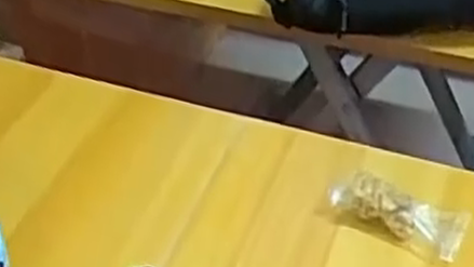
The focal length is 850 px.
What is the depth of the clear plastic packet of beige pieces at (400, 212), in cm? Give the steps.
Endpoints: (332, 188), (462, 242)
Actual size ≈ 8.0 cm
Apparent size = √((462 − 332)² + (242 − 188)²) = 141 px
Distance from the camera = focal length × actual size ÷ apparent size = 850 × 8.0 ÷ 141 = 48.2 cm
